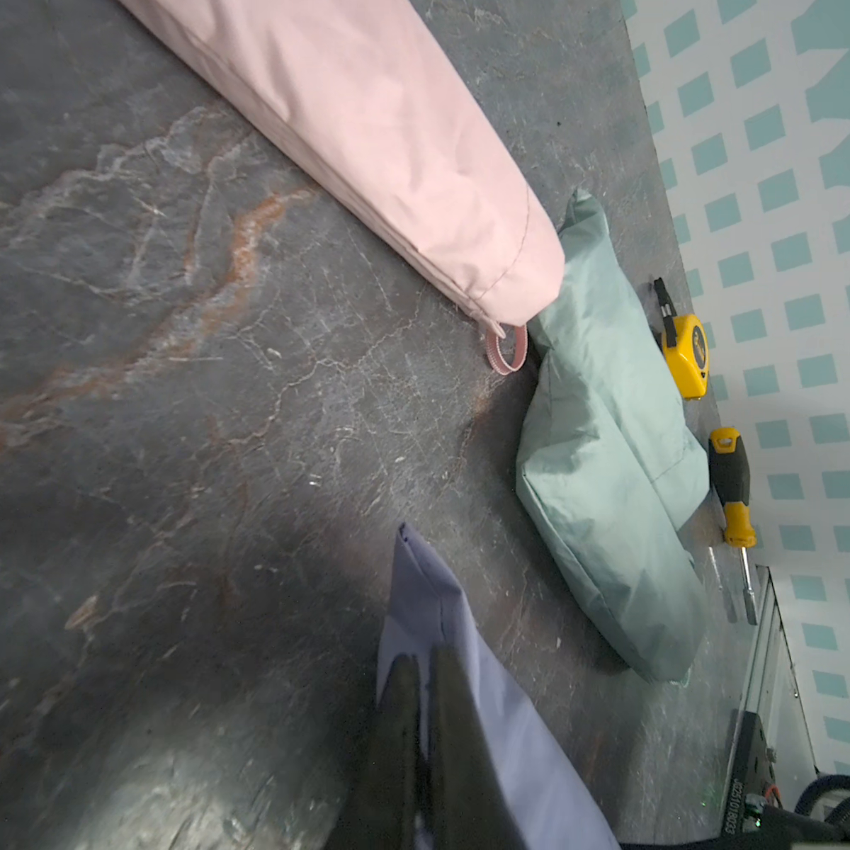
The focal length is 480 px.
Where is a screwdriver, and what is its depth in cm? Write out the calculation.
Pixel: (727, 462)
Opposite edges: (723, 427), (751, 624)
Size in pixels = √((751 − 723)² + (624 − 427)²) = 199 px
Real size ≈ 18.5 cm
Depth = focal length × real size / size in pixels = 480 × 18.5 / 199 = 44.6 cm
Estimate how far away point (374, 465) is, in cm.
16.0
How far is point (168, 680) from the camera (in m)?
0.11
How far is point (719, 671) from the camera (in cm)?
39.2
